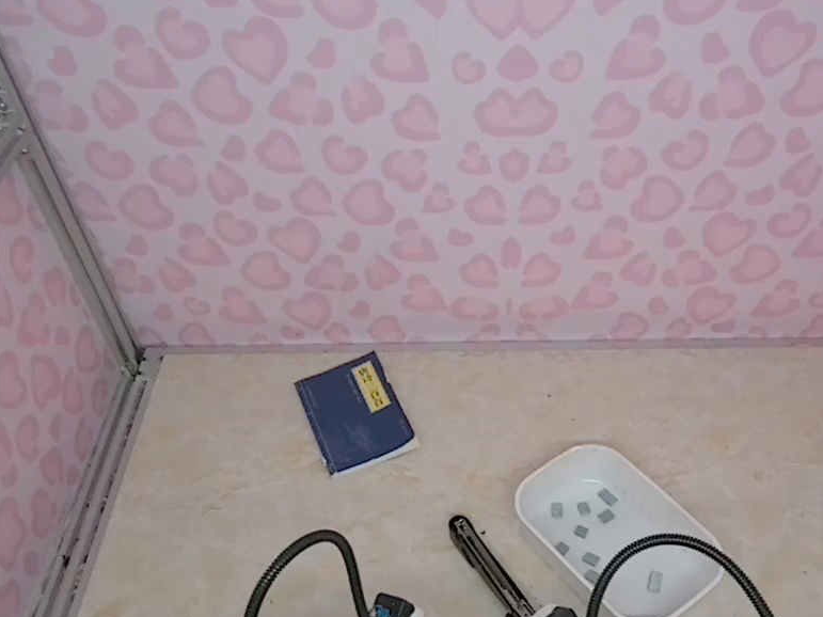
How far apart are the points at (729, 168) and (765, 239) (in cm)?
13.8
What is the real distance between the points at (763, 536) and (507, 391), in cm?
40.6
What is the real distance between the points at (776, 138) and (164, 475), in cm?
91.6
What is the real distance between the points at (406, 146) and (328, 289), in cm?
26.2
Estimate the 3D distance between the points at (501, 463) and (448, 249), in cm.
31.4
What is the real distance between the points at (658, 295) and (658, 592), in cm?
46.6
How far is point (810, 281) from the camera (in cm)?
118.3
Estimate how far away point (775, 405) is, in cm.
116.9
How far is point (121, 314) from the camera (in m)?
1.207
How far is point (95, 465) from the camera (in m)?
1.155
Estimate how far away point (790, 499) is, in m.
1.055
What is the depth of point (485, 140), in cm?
101.2
